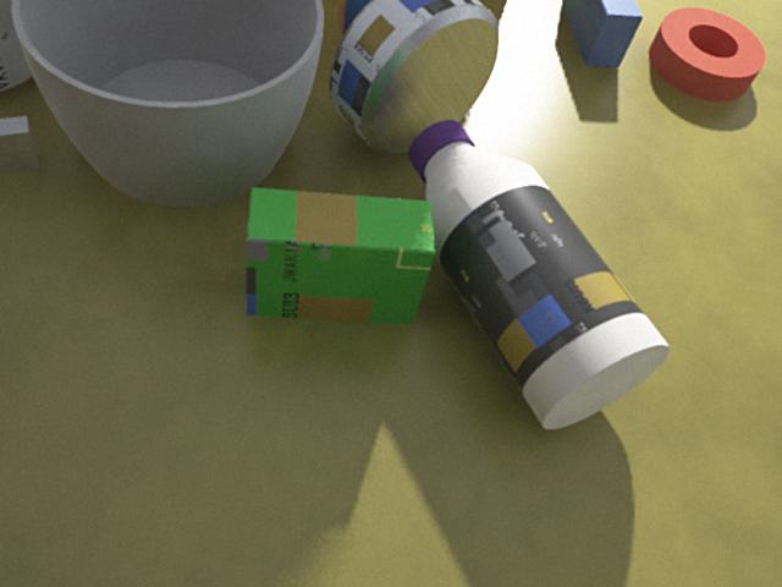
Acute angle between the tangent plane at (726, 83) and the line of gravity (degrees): 0°
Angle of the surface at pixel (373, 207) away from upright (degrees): 90°
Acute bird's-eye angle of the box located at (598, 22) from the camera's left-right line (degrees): 84°
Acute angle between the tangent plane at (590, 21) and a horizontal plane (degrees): 90°
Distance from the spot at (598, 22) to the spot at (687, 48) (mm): 59 millimeters
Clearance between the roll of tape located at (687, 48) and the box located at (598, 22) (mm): 23 millimeters
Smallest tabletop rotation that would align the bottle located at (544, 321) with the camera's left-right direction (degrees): 63°
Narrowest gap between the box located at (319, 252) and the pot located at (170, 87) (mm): 26 millimeters
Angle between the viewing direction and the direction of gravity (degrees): 36°
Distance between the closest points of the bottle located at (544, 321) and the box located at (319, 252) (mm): 5 millimeters
